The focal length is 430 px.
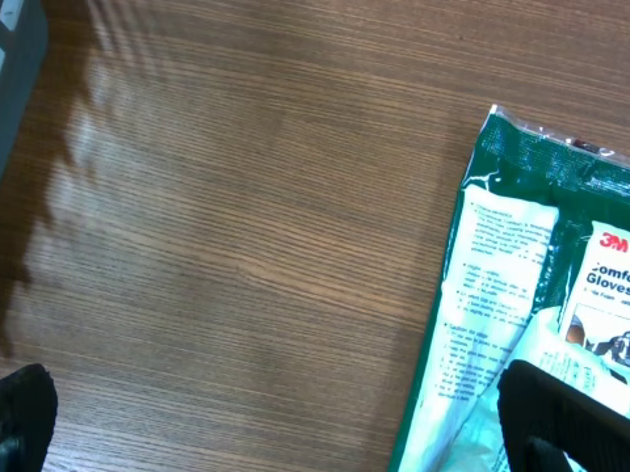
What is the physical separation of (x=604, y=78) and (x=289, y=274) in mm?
224

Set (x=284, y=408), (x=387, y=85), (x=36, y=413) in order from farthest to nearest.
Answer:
(x=387, y=85), (x=284, y=408), (x=36, y=413)

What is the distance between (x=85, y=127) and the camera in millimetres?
234

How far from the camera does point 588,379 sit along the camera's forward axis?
0.226 m

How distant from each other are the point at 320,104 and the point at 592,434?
213 mm

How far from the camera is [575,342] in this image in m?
0.241

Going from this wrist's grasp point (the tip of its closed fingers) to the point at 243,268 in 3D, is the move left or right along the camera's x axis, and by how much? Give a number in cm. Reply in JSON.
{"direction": "left", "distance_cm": 3.1}

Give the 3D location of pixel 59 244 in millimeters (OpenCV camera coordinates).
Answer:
(-143, 5, 227)

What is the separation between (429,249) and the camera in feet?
0.819

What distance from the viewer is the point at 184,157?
0.239m

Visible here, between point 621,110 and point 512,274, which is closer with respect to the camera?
point 512,274

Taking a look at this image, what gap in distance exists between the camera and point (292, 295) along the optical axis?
0.784ft

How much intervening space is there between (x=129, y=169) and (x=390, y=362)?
7.21 inches

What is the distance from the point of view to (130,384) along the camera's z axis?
225 mm

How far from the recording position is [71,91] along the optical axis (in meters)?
0.234

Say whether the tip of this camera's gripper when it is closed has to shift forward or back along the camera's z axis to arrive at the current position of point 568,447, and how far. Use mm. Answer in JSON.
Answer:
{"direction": "back", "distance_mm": 20}

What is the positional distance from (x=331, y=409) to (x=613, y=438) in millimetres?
183

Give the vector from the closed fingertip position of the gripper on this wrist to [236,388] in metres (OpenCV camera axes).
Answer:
(-0.034, 0.050, 0.137)

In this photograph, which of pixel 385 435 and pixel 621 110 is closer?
pixel 385 435

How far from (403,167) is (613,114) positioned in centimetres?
13.3

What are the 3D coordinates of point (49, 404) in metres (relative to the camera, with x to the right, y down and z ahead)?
(-0.057, 0.036, 0.086)

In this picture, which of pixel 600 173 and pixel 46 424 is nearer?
pixel 46 424

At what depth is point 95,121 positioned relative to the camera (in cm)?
23.4

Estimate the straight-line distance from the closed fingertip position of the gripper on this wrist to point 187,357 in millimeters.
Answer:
152

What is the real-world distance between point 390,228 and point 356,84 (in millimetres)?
87

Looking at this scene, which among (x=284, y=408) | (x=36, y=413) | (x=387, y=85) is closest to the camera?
(x=36, y=413)

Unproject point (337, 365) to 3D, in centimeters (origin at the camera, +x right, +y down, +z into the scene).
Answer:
(1.2, 7.2, 23.8)
